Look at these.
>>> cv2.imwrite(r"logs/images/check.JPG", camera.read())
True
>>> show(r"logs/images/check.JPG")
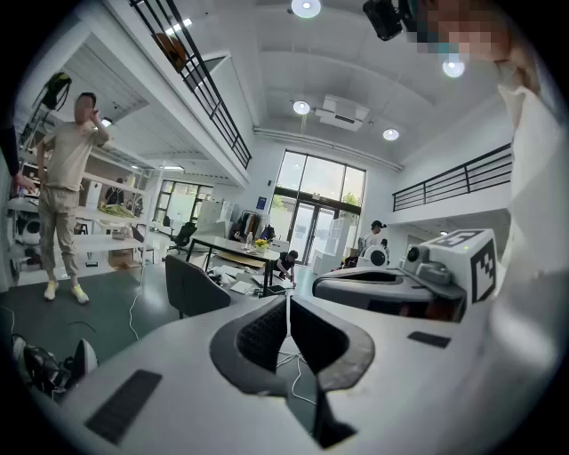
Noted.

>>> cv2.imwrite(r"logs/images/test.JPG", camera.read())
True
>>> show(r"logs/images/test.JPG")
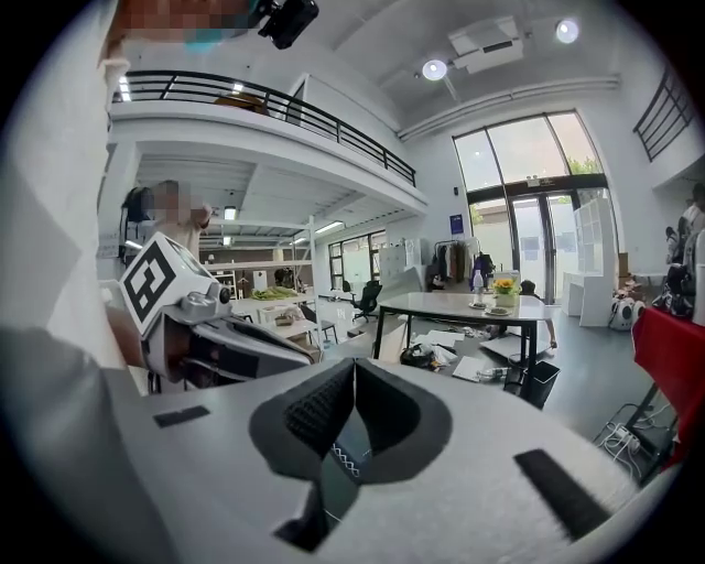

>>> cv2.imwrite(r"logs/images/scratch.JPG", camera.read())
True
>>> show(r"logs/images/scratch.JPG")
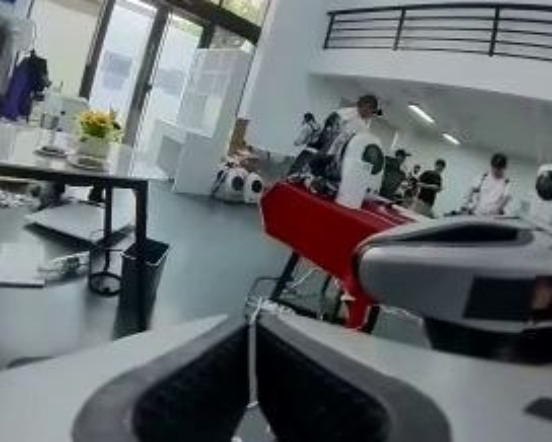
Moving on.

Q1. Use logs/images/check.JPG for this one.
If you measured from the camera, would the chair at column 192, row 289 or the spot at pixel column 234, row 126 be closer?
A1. The chair at column 192, row 289 is closest.

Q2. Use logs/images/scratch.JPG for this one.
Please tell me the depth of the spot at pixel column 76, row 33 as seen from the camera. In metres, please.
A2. I'd say 3.08 meters.

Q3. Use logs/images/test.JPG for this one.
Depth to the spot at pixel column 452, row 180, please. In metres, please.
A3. Estimated at 3.54 meters.

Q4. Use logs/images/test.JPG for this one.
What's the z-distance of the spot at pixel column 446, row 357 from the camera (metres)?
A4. Approximately 1.51 meters.

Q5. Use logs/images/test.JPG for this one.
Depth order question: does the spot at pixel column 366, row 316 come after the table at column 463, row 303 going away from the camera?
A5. yes

